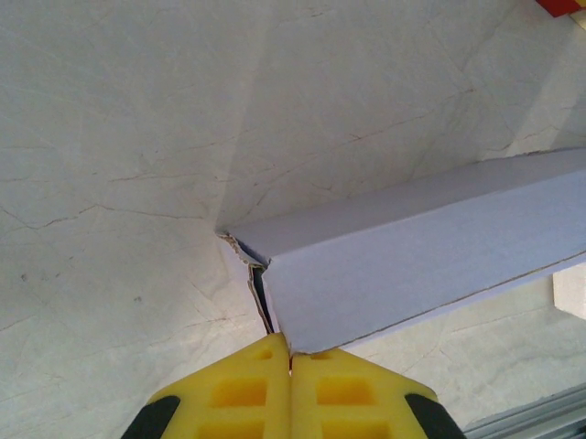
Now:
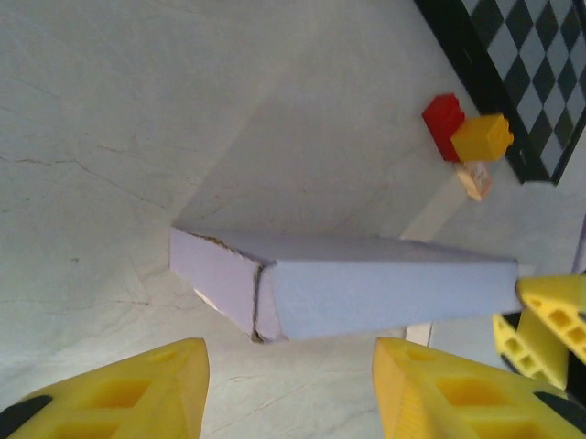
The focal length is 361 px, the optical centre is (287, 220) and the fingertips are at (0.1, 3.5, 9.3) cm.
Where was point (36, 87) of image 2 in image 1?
[28, 147]
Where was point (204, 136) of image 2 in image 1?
[215, 123]
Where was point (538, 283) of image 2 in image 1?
out of view
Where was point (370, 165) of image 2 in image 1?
[439, 71]
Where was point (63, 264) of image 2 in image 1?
[129, 306]
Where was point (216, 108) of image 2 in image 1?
[216, 85]
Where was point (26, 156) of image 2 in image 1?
[51, 218]
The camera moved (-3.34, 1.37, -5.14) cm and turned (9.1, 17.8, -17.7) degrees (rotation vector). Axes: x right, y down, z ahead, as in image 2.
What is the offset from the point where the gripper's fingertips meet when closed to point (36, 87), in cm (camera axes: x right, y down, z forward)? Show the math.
Same point in image 1: (28, 147)
Lens distortion: small
Corrected for the turn = (28, 147) rotated by (-9.1, -17.8, 17.7) degrees = (-136, 75)
Shift in x = -136 - 36 = -172 px
Pixels from centre = -136 - 287 = -423 px
Depth = (focal length × move right - pixels from centre × move ahead) / shift = (361 × (-3.34) - (-423) × (-5.14)) / (-172) = (-1205.74 - 2174.22) / (-172) = -3379.96 / (-172) = 19.7 cm
Right of the camera ≈ -13.9 cm
Down from the camera ≈ -7.4 cm
Offset = (right, down, depth) - fingertips = (-13.9, -7.4, 19.7) - (0.1, 3.5, 9.3) = (-14.0, -10.9, 10.4) cm
If I closed now, would that point be between the fingertips? no
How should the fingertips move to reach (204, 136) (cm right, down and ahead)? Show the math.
Same point in image 1: (215, 123)
Lens distortion: small
Corrected for the turn = (215, 123) rotated by (-9.1, -17.8, 17.7) degrees = (121, 139)
Shift in x = 121 - 204 = -83 px
Pixels from centre = 121 - 287 = -166 px
Depth = (focal length × move right - pixels from centre × move ahead) / shift = (361 × (-3.34) - (-166) × (-5.14)) / (-83) = (-1205.74 - 853.24) / (-83) = -2058.98 / (-83) = 24.8 cm
Right of the camera = (x - centre x) × depth / focal length = (204 - 287) × 24.8 / 361 = -5.7 cm
Down from the camera = (y - centre y) × depth / focal length = (136 - 220) × 24.8 / 361 = -5.8 cm
Offset = (right, down, depth) - fingertips = (-5.7, -5.8, 24.8) - (0.1, 3.5, 9.3) = (-5.8, -9.3, 15.5) cm
If I closed now, would that point be between the fingertips? no
